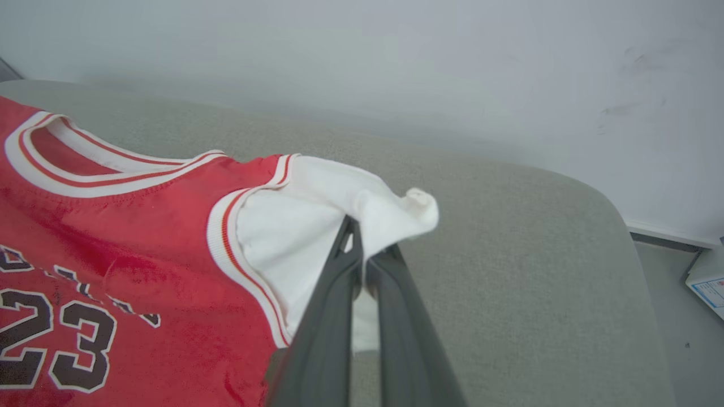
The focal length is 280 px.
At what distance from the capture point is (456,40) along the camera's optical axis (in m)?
0.368

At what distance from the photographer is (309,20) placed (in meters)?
0.390

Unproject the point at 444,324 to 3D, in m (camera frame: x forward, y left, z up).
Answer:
(0.255, -0.079, -0.116)

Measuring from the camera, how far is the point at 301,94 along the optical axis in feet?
1.607

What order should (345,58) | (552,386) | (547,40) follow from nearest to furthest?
(552,386) → (547,40) → (345,58)

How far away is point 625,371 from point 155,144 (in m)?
0.574

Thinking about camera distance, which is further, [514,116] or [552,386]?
[514,116]

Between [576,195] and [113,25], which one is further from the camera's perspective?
[113,25]

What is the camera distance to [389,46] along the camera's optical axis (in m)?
0.395

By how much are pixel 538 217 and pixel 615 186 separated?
1.071 ft

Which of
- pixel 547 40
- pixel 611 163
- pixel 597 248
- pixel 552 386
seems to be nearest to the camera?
pixel 552 386

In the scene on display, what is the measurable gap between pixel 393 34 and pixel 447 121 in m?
0.167

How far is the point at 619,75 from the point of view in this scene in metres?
0.361

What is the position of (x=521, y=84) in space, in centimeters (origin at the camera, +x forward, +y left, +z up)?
(39.9, -23.8, 17.1)

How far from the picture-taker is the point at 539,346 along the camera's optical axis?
25.4 centimetres

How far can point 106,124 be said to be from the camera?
0.354 metres

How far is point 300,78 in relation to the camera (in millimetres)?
466

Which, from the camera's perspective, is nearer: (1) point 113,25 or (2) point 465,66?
(2) point 465,66

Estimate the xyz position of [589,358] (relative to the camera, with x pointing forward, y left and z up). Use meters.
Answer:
(0.253, -0.221, -0.152)

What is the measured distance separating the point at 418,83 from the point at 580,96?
0.238m

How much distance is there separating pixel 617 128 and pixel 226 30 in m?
0.638

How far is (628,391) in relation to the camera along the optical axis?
0.794 feet

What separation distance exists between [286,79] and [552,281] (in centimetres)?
48.1
